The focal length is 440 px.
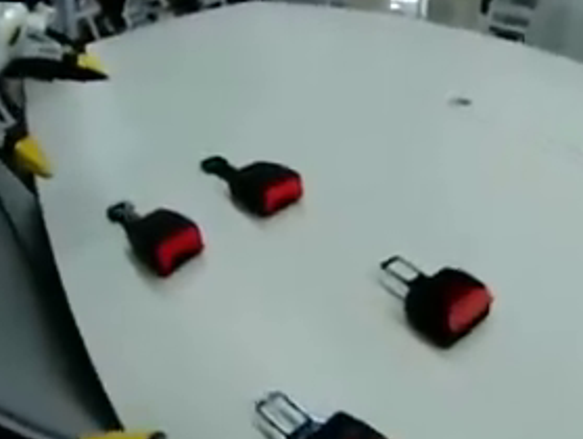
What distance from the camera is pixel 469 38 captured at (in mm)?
1128

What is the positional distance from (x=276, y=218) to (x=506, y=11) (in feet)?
12.271

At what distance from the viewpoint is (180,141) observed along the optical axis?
0.612 meters

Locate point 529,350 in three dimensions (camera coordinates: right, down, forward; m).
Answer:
(0.163, 0.092, 0.265)

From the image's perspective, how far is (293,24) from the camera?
53.61 inches

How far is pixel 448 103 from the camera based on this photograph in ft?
2.175

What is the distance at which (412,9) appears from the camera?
4.953 metres

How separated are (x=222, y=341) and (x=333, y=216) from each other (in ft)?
0.567

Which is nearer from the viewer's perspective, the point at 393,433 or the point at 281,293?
the point at 393,433

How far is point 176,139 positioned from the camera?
0.622 metres

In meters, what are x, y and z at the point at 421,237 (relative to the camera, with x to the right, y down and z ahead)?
(0.116, 0.016, 0.383)

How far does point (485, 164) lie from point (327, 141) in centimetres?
20.3

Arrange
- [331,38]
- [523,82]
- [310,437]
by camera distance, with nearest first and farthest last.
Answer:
[310,437] < [523,82] < [331,38]

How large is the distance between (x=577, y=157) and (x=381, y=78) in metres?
0.405

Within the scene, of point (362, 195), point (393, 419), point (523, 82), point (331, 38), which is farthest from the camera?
point (331, 38)

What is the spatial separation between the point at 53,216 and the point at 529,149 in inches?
24.13

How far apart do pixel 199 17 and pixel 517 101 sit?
1489 millimetres

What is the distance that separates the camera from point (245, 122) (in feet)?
2.108

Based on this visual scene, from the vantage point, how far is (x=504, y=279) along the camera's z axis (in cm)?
32.8

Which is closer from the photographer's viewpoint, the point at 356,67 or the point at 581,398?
the point at 581,398

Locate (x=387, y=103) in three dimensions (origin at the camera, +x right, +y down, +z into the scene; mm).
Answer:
(146, -185, 671)

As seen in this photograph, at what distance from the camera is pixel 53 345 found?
1.050 ft

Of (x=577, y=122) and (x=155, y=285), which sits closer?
(x=155, y=285)
